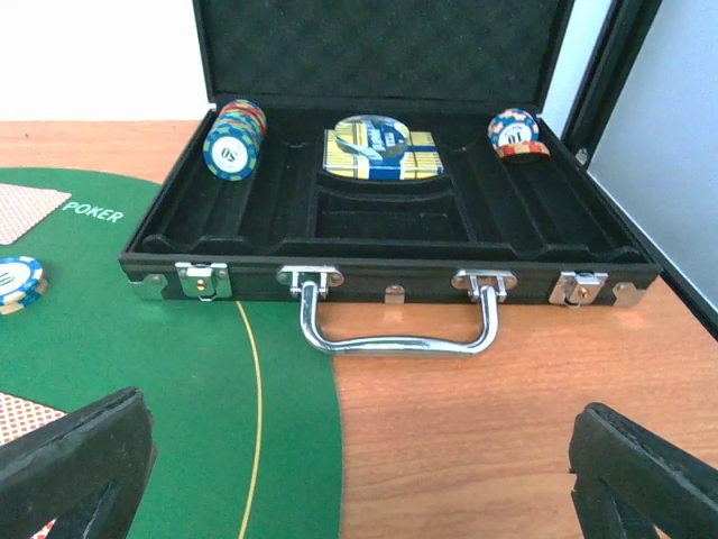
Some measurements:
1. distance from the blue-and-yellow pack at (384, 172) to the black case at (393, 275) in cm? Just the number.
11.8
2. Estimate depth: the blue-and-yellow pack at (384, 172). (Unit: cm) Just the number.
33.0
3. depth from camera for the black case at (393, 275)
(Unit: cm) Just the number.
24.0
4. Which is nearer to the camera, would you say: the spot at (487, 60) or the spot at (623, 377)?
spot at (623, 377)
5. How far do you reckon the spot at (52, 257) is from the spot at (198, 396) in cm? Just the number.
15.1
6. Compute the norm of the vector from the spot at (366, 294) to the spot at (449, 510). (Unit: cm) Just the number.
11.5
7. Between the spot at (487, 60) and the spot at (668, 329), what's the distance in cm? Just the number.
25.7
